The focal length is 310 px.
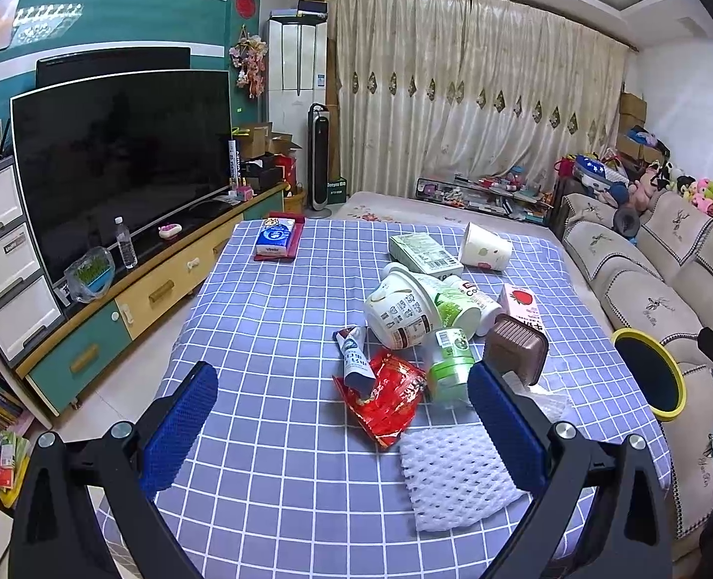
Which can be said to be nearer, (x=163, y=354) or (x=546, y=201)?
(x=163, y=354)

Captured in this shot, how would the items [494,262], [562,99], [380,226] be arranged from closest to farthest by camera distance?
[494,262], [380,226], [562,99]

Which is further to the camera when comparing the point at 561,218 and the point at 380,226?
the point at 561,218

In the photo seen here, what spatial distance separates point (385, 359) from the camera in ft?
1.047

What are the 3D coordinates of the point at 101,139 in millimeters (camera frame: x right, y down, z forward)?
(-1132, -669, 883)

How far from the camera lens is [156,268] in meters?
1.182

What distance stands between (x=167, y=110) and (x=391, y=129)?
201.0 cm

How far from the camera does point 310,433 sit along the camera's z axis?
24.9 centimetres

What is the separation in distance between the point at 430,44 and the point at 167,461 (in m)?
3.083

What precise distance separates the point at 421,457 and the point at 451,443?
0.091 feet

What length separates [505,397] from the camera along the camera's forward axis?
0.084 m

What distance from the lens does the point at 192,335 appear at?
328 millimetres

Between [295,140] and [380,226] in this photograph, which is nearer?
[380,226]

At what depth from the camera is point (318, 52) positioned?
1.989 m

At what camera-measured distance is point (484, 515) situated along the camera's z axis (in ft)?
0.569

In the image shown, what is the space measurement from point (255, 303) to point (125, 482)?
1.180 feet

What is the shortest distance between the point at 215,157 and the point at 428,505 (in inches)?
80.64

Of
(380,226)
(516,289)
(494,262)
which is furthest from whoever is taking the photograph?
(380,226)

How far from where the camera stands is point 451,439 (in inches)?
8.92

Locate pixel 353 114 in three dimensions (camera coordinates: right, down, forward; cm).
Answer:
(-0.8, -166.1, 258.1)

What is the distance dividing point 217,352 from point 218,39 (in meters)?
2.388

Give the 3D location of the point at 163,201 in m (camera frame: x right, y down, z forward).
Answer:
(-1.062, -0.486, 1.399)

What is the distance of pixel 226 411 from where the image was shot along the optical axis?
0.838 ft
